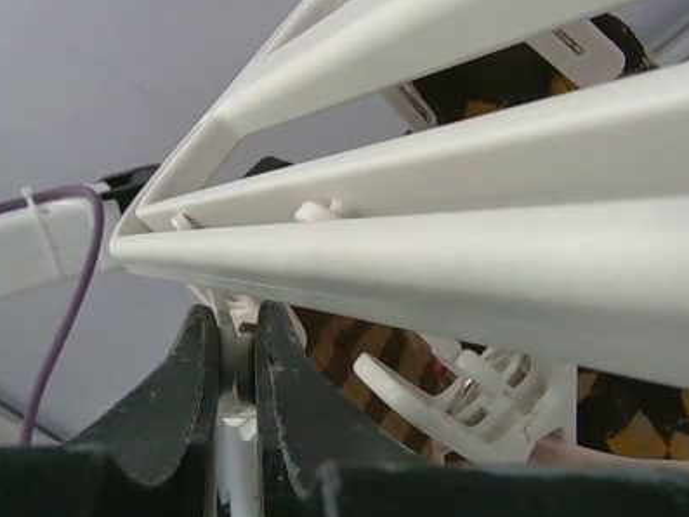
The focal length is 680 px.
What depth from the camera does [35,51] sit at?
0.599m

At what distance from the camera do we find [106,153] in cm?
66.7

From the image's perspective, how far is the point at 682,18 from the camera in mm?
670

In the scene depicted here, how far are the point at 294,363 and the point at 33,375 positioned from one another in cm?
82.1

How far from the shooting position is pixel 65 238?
42.4cm

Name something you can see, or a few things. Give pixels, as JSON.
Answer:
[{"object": "white plastic laundry hanger", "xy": [538, 236]}]

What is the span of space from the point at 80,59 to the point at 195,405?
0.614m

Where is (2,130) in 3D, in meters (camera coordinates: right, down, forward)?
(-0.344, -0.128, 0.635)

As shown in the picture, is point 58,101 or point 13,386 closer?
point 58,101

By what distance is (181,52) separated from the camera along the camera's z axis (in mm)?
630

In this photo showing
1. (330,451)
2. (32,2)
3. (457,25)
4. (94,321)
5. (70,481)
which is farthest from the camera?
(94,321)

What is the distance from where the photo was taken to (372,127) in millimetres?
752

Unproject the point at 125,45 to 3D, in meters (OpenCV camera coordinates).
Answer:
(-0.209, -0.204, 0.615)

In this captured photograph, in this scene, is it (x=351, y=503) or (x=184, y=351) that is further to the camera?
(x=184, y=351)

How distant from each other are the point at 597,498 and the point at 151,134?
26.90 inches

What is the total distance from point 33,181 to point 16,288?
0.288m

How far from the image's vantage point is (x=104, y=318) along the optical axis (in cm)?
79.8

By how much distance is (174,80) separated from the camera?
0.644m
